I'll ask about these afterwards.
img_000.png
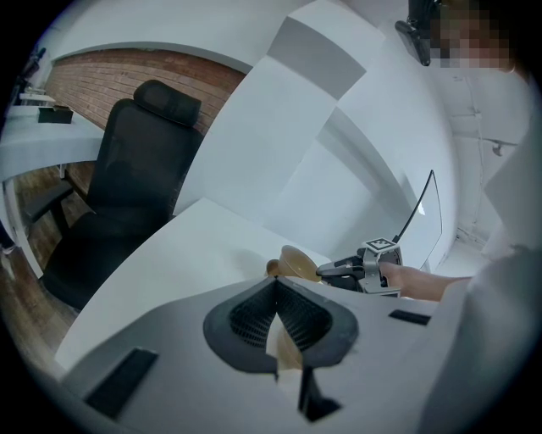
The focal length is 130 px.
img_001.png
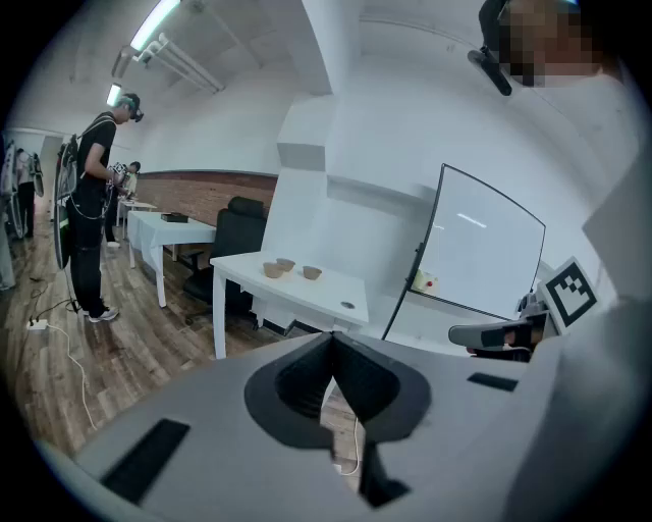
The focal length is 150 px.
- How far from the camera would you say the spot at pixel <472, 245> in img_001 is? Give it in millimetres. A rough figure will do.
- Maybe 826 mm.
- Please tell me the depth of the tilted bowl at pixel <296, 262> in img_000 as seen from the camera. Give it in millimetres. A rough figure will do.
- Estimated at 325 mm.
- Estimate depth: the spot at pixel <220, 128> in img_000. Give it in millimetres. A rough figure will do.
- I'd say 450 mm.
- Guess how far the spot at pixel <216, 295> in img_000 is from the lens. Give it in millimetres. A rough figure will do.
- Around 68 mm.
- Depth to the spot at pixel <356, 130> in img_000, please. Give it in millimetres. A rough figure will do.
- Depth: 562 mm.
